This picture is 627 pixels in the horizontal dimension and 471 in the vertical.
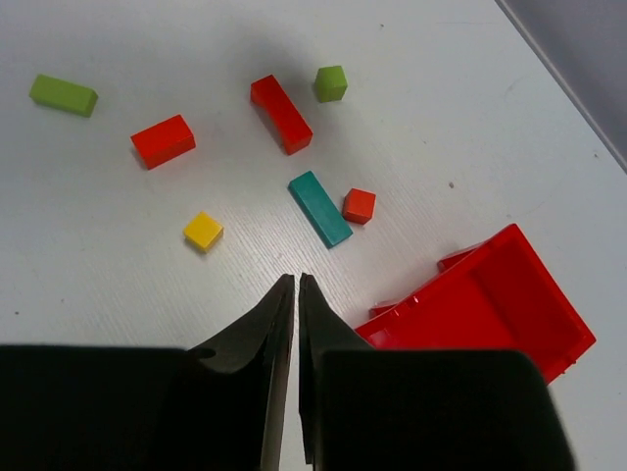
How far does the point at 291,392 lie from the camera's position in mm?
335

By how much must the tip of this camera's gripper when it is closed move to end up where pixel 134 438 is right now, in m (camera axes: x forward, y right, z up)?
(-0.111, -0.012, -0.003)

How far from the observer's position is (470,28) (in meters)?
0.47

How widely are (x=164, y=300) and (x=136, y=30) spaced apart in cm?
27.8

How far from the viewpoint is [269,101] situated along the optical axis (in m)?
0.37

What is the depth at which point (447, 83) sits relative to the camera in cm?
44.6

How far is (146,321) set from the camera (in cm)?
32.9

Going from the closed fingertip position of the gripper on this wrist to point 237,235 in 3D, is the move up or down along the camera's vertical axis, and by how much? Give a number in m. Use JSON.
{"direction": "up", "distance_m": 0.023}

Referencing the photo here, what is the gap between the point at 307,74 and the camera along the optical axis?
1.362 ft

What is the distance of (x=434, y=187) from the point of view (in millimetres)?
411

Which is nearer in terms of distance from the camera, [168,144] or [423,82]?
[168,144]

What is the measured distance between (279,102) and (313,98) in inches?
2.02

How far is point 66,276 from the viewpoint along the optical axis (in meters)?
0.33

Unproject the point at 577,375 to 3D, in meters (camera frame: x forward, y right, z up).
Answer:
(0.033, 0.023, -0.012)

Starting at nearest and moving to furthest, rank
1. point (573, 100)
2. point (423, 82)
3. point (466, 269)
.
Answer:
1. point (466, 269)
2. point (423, 82)
3. point (573, 100)

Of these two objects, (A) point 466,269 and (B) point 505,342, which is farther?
(B) point 505,342

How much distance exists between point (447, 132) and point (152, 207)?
32.2 cm

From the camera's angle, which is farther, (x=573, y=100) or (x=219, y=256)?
(x=573, y=100)

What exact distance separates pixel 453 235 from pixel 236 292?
9.01 inches

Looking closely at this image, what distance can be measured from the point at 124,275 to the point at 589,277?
0.48 m

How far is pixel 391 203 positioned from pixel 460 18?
0.888ft

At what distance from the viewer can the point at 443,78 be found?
0.45 meters

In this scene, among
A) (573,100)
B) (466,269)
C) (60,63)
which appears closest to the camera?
(466,269)

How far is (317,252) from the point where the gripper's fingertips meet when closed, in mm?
222

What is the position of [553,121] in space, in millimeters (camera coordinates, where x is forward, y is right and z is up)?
(462, 291, 146)

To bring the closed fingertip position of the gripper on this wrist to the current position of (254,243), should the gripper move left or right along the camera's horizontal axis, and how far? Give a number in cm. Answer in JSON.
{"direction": "left", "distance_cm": 5.0}

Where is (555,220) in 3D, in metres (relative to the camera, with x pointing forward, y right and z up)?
(0.429, 0.273, 0.024)
